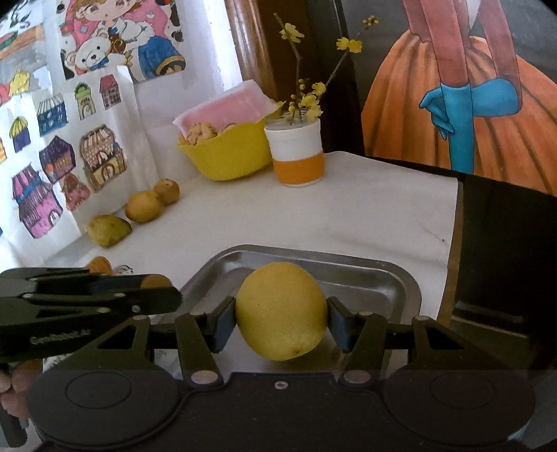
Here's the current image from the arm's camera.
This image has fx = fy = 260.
the big yellow fruit near column 281, row 305 how wide
Use cm.
Answer:
4.6
The orange-and-white cup less wide than 10cm? Answer yes or no.
Answer:
Yes.
how far away is the metal tray near column 370, row 286 from the big yellow fruit near column 281, row 305
Use cm.
Answer:
10.9
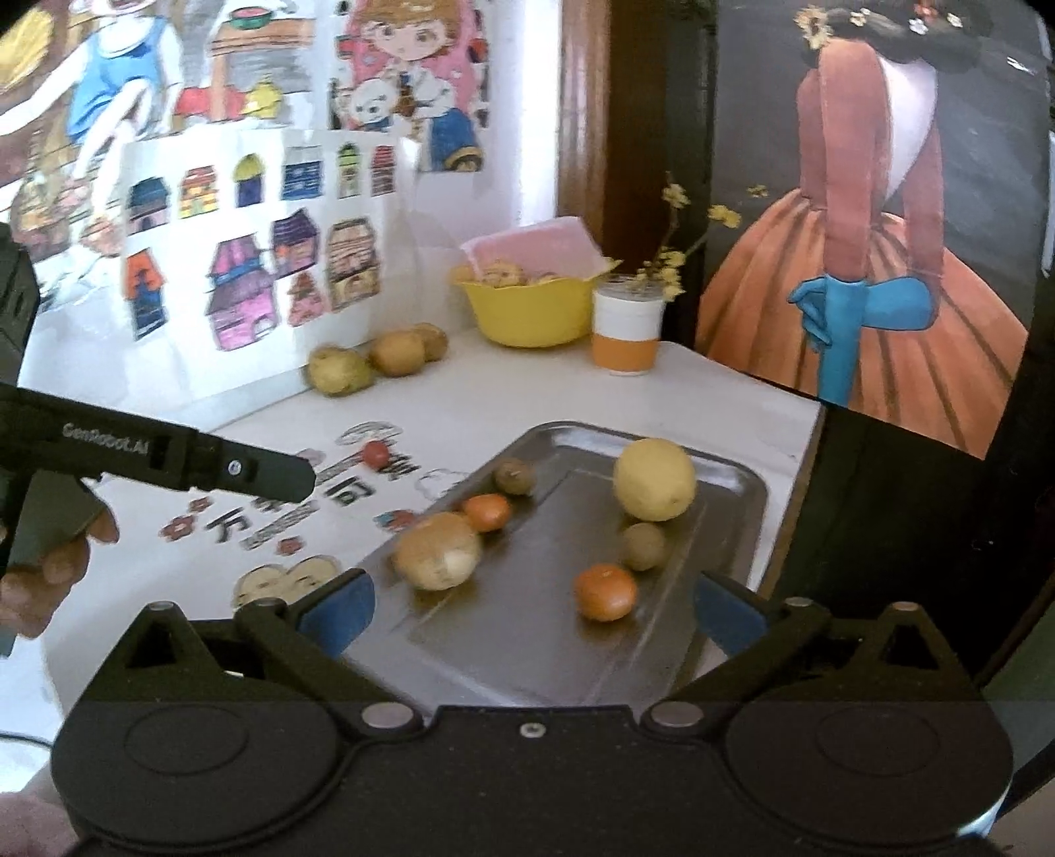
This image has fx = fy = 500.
how far away is the metal tray near column 503, row 638 from the orange-and-white cup near column 628, row 316
Use cm.
Answer:
39.1
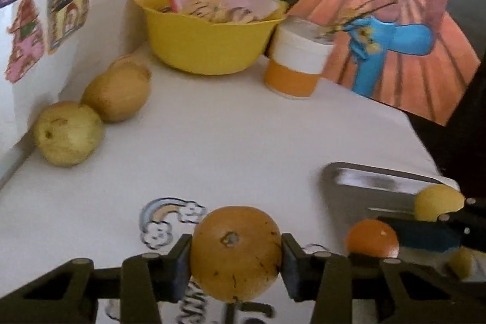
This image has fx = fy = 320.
how far away is the yellow bowl near column 189, row 44 from the orange-and-white cup near column 298, row 51
Use cm.
Answer:
14.5
